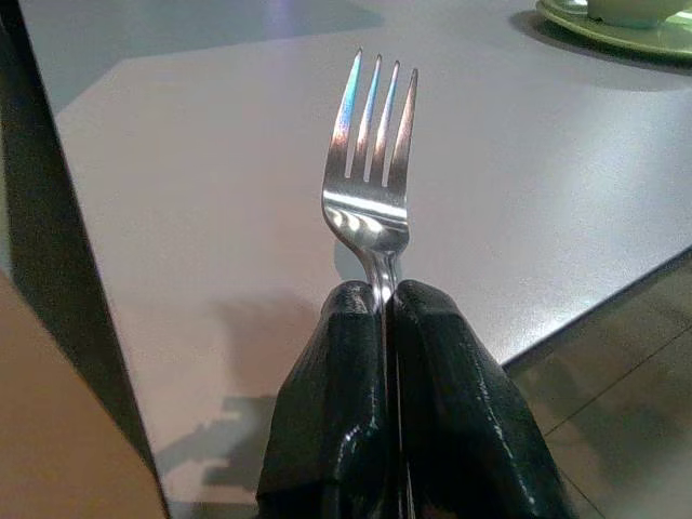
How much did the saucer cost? Can't tell from the photo.
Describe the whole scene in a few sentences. Two dark gripper fingers hold a metal fork upright above a pale, smooth tabletop. Part of a green saucer with something resting on it shows in the top right corner, and a tiled floor is visible beyond the table edge at the lower right. Shadows fall across the table on the left.
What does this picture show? It shows a shiny fork pinched between two black gripper fingers over a light-coloured table.
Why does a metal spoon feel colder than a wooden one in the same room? Metal conducts heat away from your hand faster than wood does.
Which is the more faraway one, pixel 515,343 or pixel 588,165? Pixel 588,165
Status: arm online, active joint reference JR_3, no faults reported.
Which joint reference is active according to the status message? JR_3
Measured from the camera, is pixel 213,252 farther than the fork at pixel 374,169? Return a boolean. True
